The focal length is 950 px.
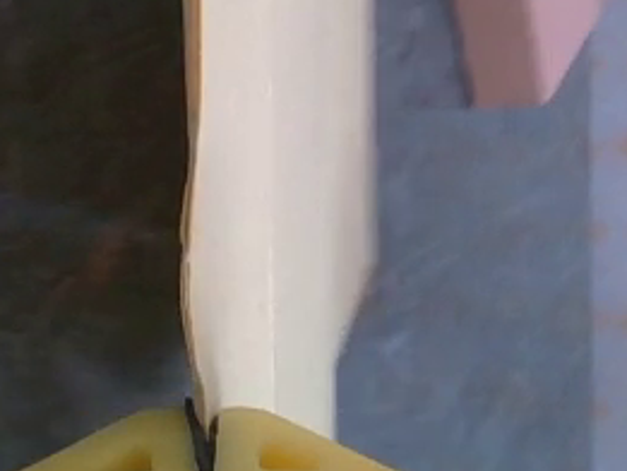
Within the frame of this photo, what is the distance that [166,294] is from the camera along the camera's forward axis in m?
0.300

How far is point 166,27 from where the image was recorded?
296 mm

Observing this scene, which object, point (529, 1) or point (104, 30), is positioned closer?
point (104, 30)

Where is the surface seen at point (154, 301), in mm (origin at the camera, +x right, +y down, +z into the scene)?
(-50, 20, 296)

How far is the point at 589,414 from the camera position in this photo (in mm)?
752

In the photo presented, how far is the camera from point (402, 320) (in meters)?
0.457

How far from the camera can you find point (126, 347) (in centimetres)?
28.5

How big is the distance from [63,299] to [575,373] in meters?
0.524

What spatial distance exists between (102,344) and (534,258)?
0.411 metres

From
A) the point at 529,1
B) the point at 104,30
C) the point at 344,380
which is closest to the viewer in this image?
the point at 104,30

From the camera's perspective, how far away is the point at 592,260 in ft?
2.498

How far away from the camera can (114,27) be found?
27.5cm

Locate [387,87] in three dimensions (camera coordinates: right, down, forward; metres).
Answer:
(0.034, -0.069, 0.442)

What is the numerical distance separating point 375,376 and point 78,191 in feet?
0.679

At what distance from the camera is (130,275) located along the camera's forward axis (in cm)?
28.6

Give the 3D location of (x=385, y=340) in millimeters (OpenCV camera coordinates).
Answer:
(31, 46, 441)

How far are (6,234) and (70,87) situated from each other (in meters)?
0.047

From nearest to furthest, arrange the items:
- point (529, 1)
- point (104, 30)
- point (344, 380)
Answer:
point (104, 30) < point (344, 380) < point (529, 1)

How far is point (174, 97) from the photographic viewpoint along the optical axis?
0.988 ft

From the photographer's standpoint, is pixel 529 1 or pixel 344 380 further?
pixel 529 1

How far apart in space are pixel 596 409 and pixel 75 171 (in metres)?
0.619

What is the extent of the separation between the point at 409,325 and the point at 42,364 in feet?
0.792
